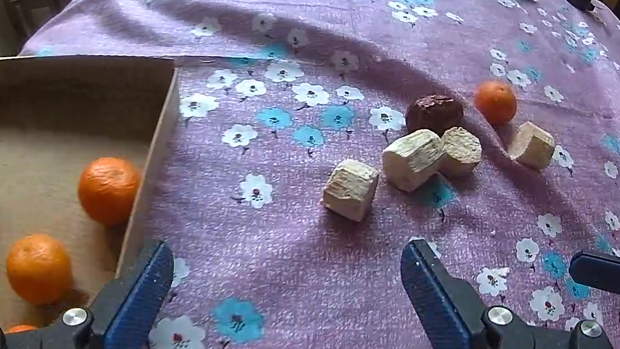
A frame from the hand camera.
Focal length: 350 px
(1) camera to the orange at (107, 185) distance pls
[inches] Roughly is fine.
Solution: Around 6 inches.
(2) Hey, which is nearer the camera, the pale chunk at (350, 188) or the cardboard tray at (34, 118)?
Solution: The pale chunk.
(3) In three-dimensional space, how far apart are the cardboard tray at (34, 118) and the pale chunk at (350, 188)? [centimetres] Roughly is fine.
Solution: Around 22 centimetres.
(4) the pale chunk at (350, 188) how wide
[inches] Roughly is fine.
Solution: Around 1 inch.
